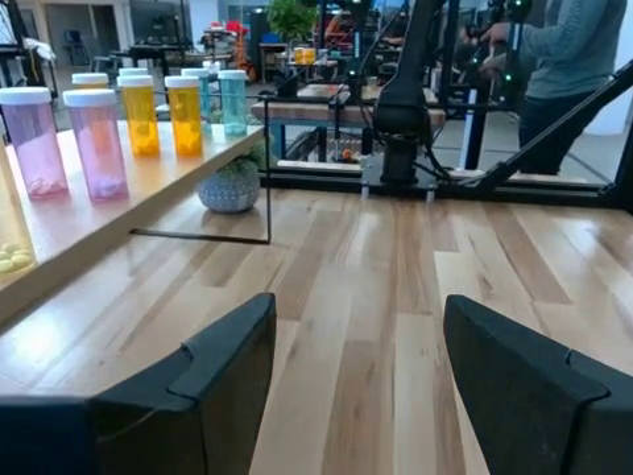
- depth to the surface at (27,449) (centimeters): 3.5
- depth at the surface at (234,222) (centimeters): 61.0
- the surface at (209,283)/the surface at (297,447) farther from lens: surface at (209,283)
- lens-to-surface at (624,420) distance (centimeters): 5.1
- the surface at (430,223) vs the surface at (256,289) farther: surface at (430,223)
